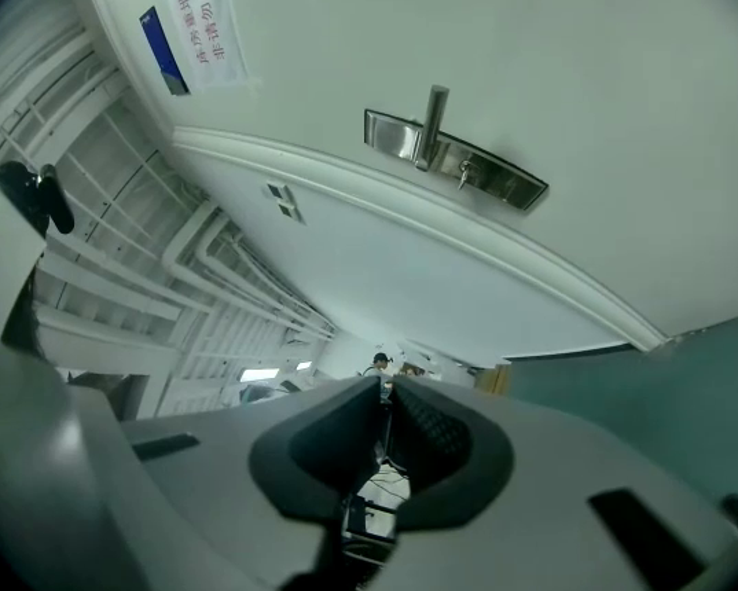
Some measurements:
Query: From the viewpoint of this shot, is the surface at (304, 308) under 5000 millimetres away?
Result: yep
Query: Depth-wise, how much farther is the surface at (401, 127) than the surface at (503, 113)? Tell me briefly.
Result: That's about 85 millimetres.
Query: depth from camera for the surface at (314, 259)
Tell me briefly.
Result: 1205 millimetres from the camera.
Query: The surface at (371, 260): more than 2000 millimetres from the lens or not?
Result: nope
